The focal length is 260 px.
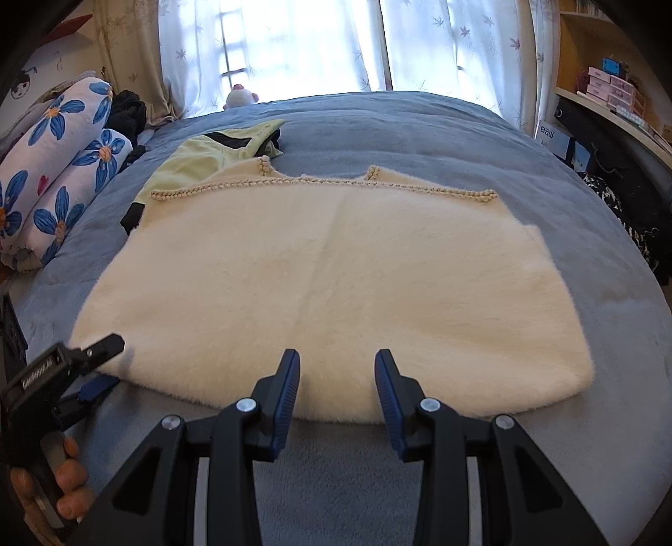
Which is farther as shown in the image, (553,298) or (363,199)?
(363,199)

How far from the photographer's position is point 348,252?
228 millimetres

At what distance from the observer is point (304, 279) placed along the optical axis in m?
0.209

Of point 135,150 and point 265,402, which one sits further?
point 135,150

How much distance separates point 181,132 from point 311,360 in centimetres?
105.8

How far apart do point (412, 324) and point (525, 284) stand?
0.141 m

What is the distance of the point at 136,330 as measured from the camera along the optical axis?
201 millimetres

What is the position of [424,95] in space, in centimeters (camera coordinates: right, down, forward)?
(35.6, -79.4, 78.4)

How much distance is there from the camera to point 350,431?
15.7 cm

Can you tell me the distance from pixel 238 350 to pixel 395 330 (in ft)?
0.381

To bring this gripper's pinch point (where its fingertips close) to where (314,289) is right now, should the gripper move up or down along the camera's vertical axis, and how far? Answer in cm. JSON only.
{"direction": "up", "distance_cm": 3.7}

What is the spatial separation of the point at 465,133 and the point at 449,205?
0.415 metres

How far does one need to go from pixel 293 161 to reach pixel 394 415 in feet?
1.487

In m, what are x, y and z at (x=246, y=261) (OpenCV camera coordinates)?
(-0.085, -0.027, 0.231)

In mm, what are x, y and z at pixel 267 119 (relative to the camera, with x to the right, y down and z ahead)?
(-214, -523, 642)

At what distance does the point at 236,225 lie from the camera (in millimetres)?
268

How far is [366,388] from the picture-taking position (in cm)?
15.4

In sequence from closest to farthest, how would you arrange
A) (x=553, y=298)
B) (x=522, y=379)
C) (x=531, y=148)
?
(x=522, y=379), (x=553, y=298), (x=531, y=148)

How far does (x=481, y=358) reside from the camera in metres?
0.174

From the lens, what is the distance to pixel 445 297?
0.693ft

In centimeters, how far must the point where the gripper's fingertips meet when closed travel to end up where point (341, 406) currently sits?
4.5

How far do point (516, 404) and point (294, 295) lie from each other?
0.636 ft

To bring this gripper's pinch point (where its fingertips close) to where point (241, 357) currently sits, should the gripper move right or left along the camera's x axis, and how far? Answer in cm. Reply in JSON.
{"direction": "left", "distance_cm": 7.0}

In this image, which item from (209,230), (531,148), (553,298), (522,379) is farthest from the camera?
(531,148)

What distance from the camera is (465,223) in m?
0.277

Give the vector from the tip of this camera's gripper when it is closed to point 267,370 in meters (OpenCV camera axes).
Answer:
(-0.048, 0.017, 0.033)

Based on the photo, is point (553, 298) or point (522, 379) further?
point (553, 298)
